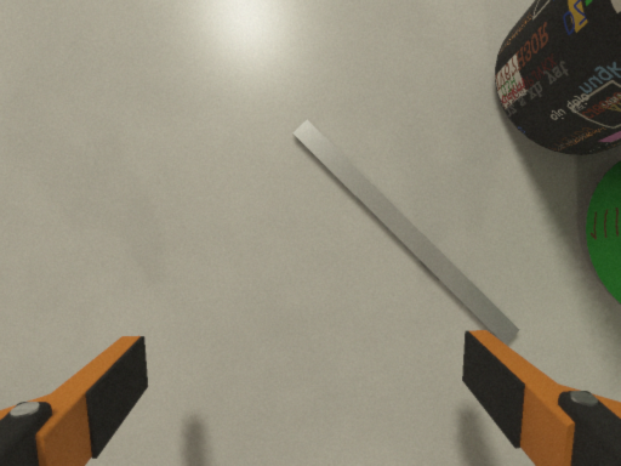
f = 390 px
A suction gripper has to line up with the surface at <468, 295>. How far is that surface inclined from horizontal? 1°.
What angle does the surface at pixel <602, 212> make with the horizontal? 90°.
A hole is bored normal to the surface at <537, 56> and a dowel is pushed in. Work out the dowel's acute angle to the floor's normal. 90°.
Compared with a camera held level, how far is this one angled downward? 84°.
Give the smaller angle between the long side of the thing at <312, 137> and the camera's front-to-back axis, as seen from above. 41°.
